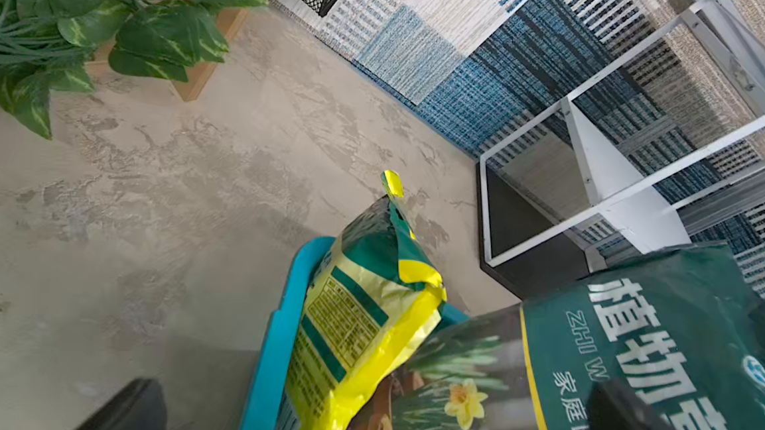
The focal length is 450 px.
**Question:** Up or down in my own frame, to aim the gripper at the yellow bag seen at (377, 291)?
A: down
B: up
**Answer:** A

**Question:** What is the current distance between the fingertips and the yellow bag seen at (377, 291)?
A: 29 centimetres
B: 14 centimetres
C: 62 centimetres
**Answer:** B

